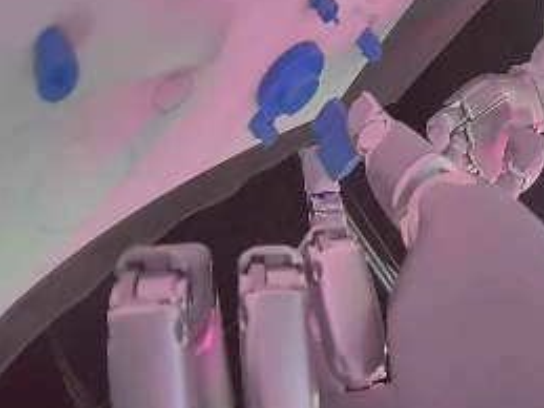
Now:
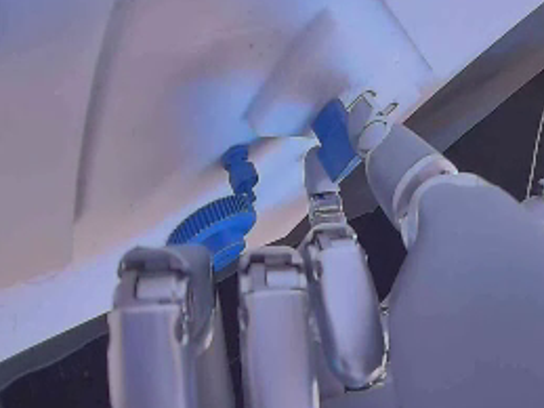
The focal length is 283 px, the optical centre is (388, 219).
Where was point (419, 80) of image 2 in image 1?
out of view
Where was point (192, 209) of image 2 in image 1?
[280, 48]
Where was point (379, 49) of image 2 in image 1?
out of view
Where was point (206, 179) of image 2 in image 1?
[296, 16]
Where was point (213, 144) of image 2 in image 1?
out of view
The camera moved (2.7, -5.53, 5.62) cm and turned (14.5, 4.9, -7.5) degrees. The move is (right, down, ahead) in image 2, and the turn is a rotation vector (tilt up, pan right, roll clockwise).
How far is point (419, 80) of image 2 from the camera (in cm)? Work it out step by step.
Match in image 1: out of view, so can't triangulate
Depth ≈ 18.8 cm
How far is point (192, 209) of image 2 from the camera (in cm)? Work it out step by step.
Match in image 1: (280, 48)
Lens distortion: too large to triangulate
Depth ≈ 13.4 cm
